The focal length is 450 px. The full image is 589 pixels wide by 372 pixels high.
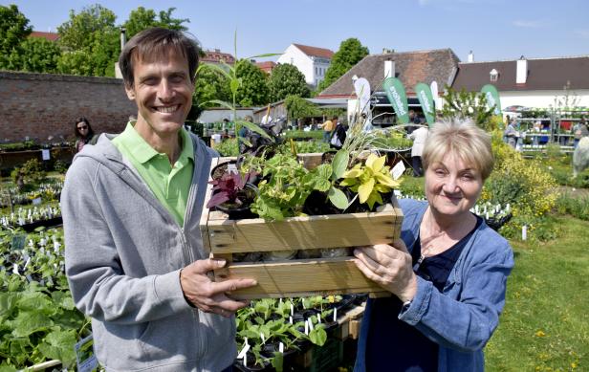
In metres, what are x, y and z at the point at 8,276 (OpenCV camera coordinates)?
(-2.21, 0.70, 3.46)

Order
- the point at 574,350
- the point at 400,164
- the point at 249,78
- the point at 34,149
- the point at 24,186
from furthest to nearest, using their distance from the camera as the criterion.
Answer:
the point at 249,78
the point at 34,149
the point at 24,186
the point at 574,350
the point at 400,164

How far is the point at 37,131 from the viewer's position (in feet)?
54.4

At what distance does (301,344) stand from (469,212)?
5.74ft

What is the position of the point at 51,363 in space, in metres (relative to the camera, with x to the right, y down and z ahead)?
(-1.25, 0.92, 2.30)

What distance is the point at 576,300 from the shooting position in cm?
508

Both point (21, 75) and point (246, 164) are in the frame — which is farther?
point (21, 75)

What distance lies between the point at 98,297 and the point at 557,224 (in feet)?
27.3

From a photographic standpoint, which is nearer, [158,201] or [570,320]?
[158,201]

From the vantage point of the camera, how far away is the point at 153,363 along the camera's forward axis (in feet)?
5.13

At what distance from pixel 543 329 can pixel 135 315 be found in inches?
172

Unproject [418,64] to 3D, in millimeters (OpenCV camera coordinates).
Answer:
(9901, -9710, 35812)

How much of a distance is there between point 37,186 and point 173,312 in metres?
10.4

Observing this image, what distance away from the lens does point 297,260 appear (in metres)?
1.41

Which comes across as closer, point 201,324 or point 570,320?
point 201,324

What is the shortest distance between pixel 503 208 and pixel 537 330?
3572 mm

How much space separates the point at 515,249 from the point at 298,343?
499cm

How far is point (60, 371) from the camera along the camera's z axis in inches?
92.0

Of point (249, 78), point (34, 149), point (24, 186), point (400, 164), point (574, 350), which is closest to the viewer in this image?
point (400, 164)

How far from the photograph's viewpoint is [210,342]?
166cm

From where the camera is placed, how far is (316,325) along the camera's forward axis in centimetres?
313

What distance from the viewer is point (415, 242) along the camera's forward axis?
1.81 m

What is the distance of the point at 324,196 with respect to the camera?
1437mm
